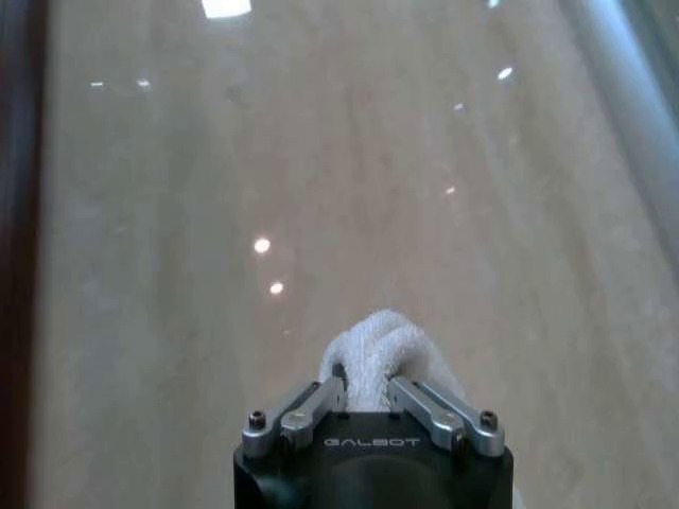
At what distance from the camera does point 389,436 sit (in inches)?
5.15
